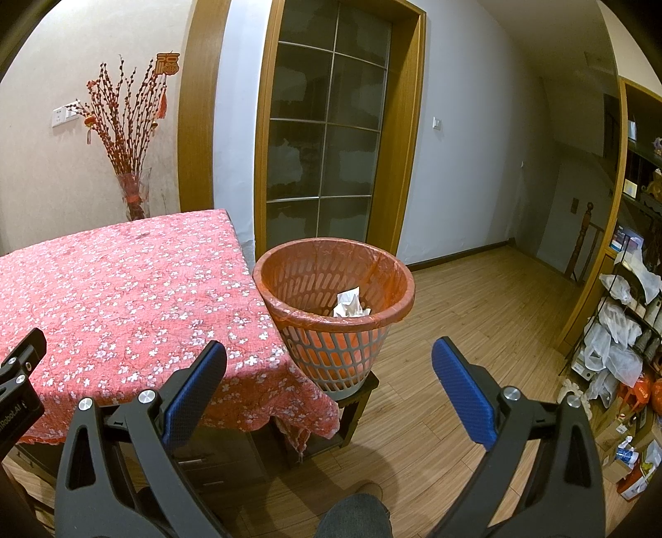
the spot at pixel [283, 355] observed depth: 25.3 cm.
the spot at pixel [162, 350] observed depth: 22.4 cm.
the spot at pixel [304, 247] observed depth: 54.4 cm.
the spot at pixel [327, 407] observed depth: 28.4 cm.
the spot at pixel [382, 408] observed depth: 97.9 cm.
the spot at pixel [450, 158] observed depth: 173.5 cm.
